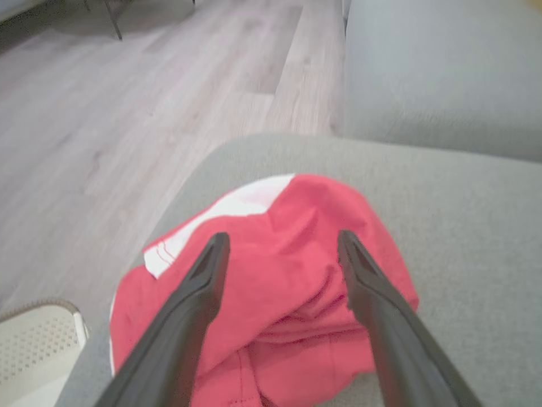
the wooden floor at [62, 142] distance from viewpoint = 0.937m.
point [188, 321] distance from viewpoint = 0.068m.
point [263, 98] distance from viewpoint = 1.095m.
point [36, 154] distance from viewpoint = 0.901m.
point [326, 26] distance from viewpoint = 1.627m.
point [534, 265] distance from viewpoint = 0.193m.
